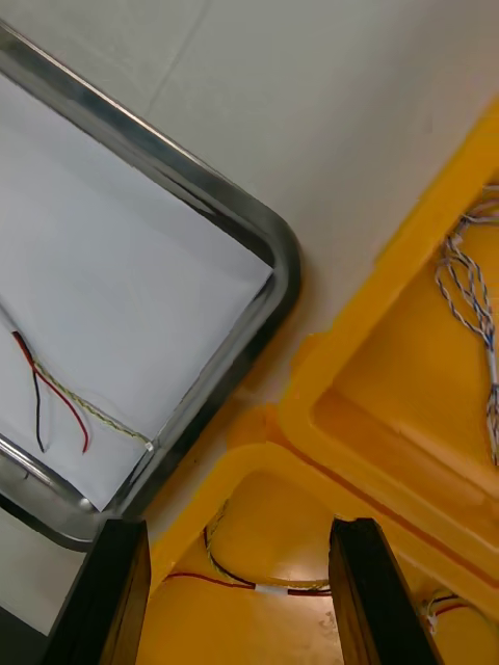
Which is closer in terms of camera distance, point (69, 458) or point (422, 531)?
point (422, 531)

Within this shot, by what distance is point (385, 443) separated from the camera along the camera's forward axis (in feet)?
0.778

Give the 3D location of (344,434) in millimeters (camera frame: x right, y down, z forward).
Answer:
(54, 53, 211)

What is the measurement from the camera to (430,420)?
0.258 meters

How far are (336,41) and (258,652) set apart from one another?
0.416m

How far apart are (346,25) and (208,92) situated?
0.268 ft

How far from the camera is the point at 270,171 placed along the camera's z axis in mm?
238

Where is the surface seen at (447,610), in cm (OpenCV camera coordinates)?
(14.6, 19.6, 28.6)

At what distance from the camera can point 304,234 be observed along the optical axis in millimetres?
244

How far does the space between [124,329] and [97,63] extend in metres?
0.157

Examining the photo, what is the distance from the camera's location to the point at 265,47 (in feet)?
0.735

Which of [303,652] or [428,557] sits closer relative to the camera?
[428,557]

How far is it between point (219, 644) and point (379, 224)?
32.9 cm

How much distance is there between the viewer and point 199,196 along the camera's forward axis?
0.242 meters

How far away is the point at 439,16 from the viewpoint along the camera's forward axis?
0.213 metres

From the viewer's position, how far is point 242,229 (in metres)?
0.241

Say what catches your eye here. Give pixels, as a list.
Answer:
- blue-and-white twisted cable (464, 296)

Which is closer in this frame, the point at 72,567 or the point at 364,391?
the point at 364,391
